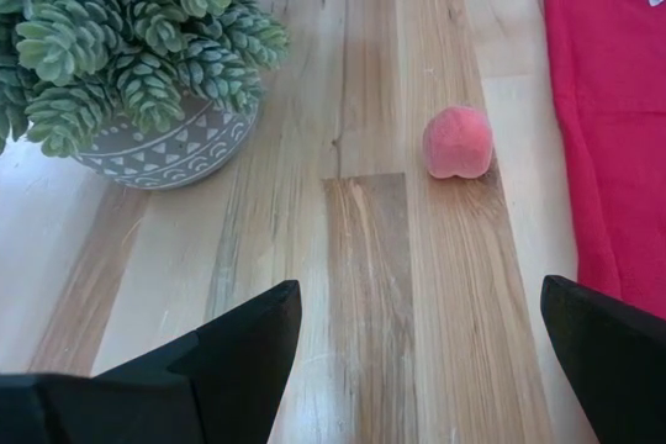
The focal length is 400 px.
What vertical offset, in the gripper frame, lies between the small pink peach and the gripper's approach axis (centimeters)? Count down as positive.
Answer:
-3.1
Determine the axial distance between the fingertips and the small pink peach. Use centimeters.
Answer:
7.6
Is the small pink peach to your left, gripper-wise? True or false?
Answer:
False.
